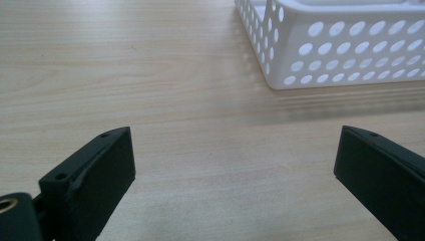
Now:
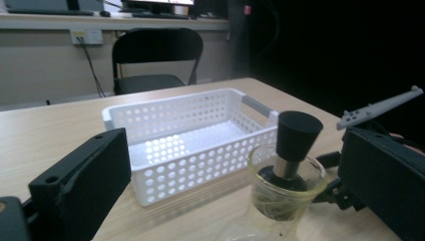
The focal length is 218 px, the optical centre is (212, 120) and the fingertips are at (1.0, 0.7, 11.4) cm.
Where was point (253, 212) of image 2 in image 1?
out of view
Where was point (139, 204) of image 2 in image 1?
[268, 84]
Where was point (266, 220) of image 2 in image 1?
out of view
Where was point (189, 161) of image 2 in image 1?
[390, 29]
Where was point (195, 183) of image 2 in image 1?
[360, 78]
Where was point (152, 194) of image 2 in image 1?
[296, 73]
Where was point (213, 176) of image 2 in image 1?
[390, 75]
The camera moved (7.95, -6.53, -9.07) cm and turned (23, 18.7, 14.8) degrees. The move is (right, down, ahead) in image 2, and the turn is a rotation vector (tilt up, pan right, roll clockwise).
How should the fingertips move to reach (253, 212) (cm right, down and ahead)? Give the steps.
In image 1: out of view, so can't triangulate
Depth ≈ 16.2 cm
Right of the camera = (x - centre x) × depth / focal length = (253 - 212) × 16.2 / 218 = 3.0 cm
Down from the camera = (y - centre y) × depth / focal length = (212 - 120) × 16.2 / 218 = 6.8 cm
From the fingertips = (right, down, depth) - fingertips = (3.0, 6.8, 16.2) - (1.0, 0.7, 11.4) = (2.0, 6.1, 4.8) cm
If I closed now, would that point be between the fingertips? no
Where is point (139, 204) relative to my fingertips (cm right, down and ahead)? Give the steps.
In image 1: (268, 84)
Lens distortion: small
With the camera's turn undone = (268, 84) rotated by (-23, -18.7, -14.8) degrees = (196, 169)
Parallax in x = 196 - 139 = 57 px
Pixels from centre = 196 - 212 = -16 px
Depth = (focal length × move right - pixels from centre × move ahead) / parallax = (218 × 7.95 - (-16) × (-9.07)) / 57 = (1733.1 - 145.12) / 57 = 1587.98 / 57 = 27.9 cm
Right of the camera = (x - centre x) × depth / focal length = (139 - 212) × 27.9 / 218 = -9.3 cm
Down from the camera = (y - centre y) × depth / focal length = (204 - 120) × 27.9 / 218 = 10.8 cm
From the fingertips = (right, down, depth) - fingertips = (-9.3, 10.8, 27.9) - (1.0, 0.7, 11.4) = (-10.3, 10.1, 16.5) cm
If I closed now, would that point be between the fingertips? no
